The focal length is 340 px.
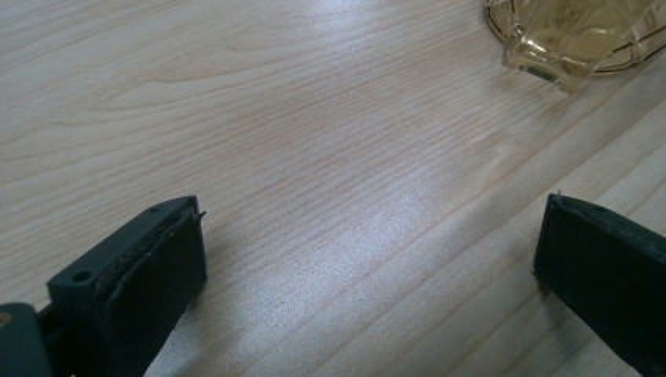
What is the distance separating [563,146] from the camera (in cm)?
12.4

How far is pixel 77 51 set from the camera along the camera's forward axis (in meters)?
0.14

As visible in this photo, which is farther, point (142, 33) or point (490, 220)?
point (142, 33)

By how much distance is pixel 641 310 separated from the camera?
0.07m

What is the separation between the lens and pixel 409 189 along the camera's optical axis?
0.12m

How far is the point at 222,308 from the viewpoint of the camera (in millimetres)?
99

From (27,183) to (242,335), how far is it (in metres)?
0.09

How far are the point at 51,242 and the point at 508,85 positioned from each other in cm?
17.0

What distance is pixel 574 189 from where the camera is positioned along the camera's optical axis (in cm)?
11.7

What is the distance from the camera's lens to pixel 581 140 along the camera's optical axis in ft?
0.41

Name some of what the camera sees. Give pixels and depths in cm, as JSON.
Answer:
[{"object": "amber cup", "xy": [566, 40], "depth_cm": 12.4}]

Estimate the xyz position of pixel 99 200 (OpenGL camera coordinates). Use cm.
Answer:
(-7.6, -0.4, -11.1)

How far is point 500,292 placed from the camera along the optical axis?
102mm

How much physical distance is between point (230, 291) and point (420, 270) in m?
0.06

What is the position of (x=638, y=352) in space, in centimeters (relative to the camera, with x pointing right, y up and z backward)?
(6.0, -3.2, -6.7)

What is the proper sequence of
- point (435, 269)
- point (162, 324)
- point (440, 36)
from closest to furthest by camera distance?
1. point (162, 324)
2. point (435, 269)
3. point (440, 36)

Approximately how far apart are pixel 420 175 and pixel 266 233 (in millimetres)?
56

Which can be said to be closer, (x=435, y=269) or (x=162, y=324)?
(x=162, y=324)
